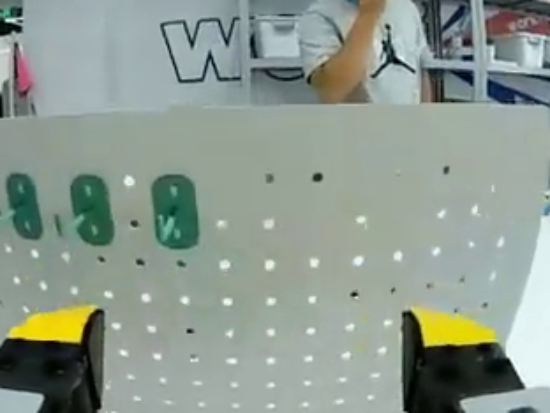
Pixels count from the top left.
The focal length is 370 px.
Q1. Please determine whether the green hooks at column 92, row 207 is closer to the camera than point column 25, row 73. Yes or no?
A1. yes

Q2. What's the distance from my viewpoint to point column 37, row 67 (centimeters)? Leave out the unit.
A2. 219.9

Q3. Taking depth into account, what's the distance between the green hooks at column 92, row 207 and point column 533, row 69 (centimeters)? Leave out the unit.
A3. 296.1

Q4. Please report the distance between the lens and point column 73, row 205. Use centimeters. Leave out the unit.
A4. 19.9

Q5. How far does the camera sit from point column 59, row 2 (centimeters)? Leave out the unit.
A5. 208.8

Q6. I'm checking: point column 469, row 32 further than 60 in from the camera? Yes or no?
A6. yes

